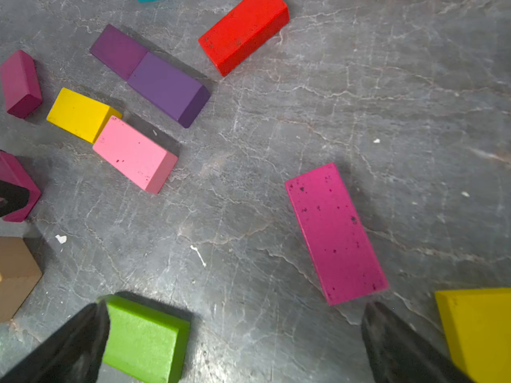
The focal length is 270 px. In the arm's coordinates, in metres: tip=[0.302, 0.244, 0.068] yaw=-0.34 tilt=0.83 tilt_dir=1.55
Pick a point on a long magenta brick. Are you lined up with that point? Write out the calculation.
Long magenta brick: pixel (335, 231)
Spot straight below the gripper: (270, 295)
Error right in the picture ≈ 0.036 m
Error up in the picture ≈ 0.030 m
Picture right, in the arm's axes = (cos(yaw), sin(yaw)) = (cos(-0.34), sin(-0.34)) = (0.943, -0.333)
Picture up, in the arm's axes = (-sin(yaw), cos(yaw)) = (0.333, 0.943)
Move = error right × picture right + error up × picture up = 0.036 × (0.943, -0.333) + 0.030 × (0.333, 0.943) = (0.044, 0.016) m
New position = tip + move = (0.302, 0.244) + (0.044, 0.016) = (0.346, 0.260) m
Distance to move = √(0.044² + 0.016²) = 0.047 m
Lined up (within 0.02 m)? 0.047 ≥ 0.02, so no
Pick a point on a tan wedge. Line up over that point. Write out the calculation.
Tan wedge: pixel (0, 279)
Spot straight below the gripper: (270, 295)
Error right in the picture ≈ -0.173 m
Error up in the picture ≈ 0.004 m
Picture right, in the arm's axes = (cos(yaw), sin(yaw)) = (cos(-0.34), sin(-0.34)) = (0.943, -0.333)
Picture up, in the arm's axes = (-sin(yaw), cos(yaw)) = (0.333, 0.943)
Move = error right × picture right + error up × picture up = -0.173 × (0.943, -0.333) + 0.004 × (0.333, 0.943) = (-0.162, 0.061) m
New position = tip + move = (0.302, 0.244) + (-0.162, 0.061) = (0.140, 0.305) m
Distance to move = √((-0.162)² + 0.061²) = 0.173 m
Lined up before moving (within 0.02 m)? 0.173 ≥ 0.02, so no
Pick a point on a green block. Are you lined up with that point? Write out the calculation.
Green block: pixel (146, 341)
Spot straight below the gripper: (270, 295)
Error right in the picture ≈ -0.069 m
Error up in the picture ≈ -0.023 m
Picture right, in the arm's axes = (cos(yaw), sin(yaw)) = (cos(-0.34), sin(-0.34)) = (0.943, -0.333)
Picture up, in the arm's axes = (-sin(yaw), cos(yaw)) = (0.333, 0.943)
Move = error right × picture right + error up × picture up = -0.069 × (0.943, -0.333) + (-0.023) × (0.333, 0.943) = (-0.073, 0.001) m
New position = tip + move = (0.302, 0.244) + (-0.073, 0.001) = (0.229, 0.245) m
Distance to move = √((-0.073)² + 0.001²) = 0.073 m
Lined up (within 0.02 m)? 0.073 ≥ 0.02, so no
